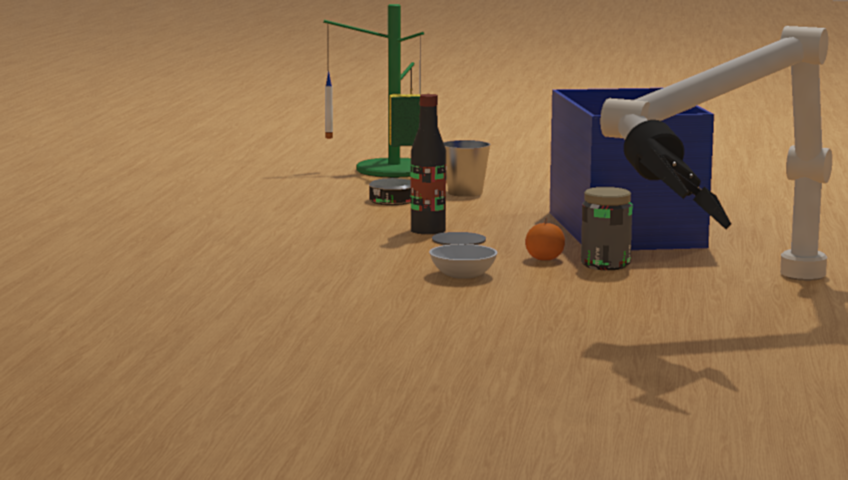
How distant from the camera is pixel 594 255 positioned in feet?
8.616

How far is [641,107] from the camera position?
7.627ft

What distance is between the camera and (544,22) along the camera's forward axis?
6.190 m

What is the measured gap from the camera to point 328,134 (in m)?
3.374

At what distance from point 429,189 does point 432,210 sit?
3.6 cm

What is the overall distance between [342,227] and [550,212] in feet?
1.252

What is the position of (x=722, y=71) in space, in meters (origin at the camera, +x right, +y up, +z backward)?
(0.418, 0.236, -2.395)

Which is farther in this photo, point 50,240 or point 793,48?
point 50,240

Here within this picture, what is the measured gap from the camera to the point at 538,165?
11.407 feet

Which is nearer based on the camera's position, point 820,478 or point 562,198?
point 820,478

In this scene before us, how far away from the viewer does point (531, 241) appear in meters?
2.669

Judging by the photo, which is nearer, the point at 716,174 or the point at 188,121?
the point at 716,174

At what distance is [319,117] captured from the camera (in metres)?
4.062

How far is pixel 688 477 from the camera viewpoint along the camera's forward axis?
177.9 centimetres

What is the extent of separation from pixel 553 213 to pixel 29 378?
1175 millimetres

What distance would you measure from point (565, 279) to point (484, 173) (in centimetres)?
63.5

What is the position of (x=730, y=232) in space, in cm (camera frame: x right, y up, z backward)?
(51.8, 1.3, -289.1)
